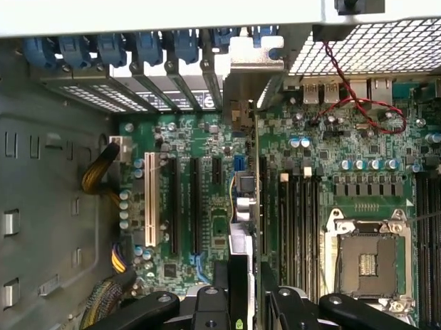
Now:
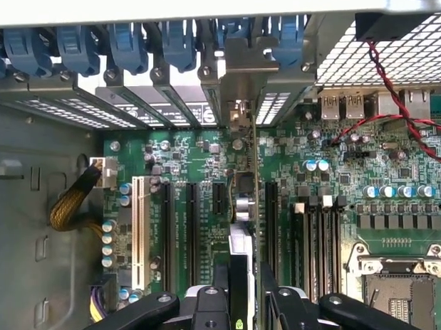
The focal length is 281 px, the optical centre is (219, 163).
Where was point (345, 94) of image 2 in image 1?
[322, 82]
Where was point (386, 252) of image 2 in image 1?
[358, 215]
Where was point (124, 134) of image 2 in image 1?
[137, 117]
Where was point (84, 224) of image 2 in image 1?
[105, 191]
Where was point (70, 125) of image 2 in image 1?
[94, 108]
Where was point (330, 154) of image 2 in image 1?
[312, 134]
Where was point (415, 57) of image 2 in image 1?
[370, 52]
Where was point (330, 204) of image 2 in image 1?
[309, 174]
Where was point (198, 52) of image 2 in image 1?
[200, 49]
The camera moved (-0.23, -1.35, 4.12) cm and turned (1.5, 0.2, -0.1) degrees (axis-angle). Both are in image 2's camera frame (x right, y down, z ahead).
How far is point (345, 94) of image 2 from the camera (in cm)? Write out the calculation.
Same point in image 1: (322, 82)
Lens distortion: small
Without the rotation = (322, 82) rotated by (-1.5, -0.2, 0.1) degrees = (320, 90)
Parallax in x = 320 - 345 = -25 px
Pixels from centre = 320 - 219 = 101 px
Depth = (focal length × move right - pixels from centre × move ahead) / parallax = (281 × (-0.23) - 101 × 4.12) / (-25) = (-64.63 - 416.12) / (-25) = -480.75 / (-25) = 19.2 cm
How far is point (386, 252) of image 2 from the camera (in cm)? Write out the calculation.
Same point in image 1: (358, 215)
Lens distortion: small
Without the rotation = (358, 215) rotated by (-1.5, -0.2, 0.1) degrees = (357, 223)
Parallax in x = 357 - 386 = -29 px
Pixels from centre = 357 - 219 = 138 px
Depth = (focal length × move right - pixels from centre × move ahead) / parallax = (281 × (-0.23) - 138 × 4.12) / (-29) = (-64.63 - 568.56) / (-29) = -633.19 / (-29) = 21.8 cm
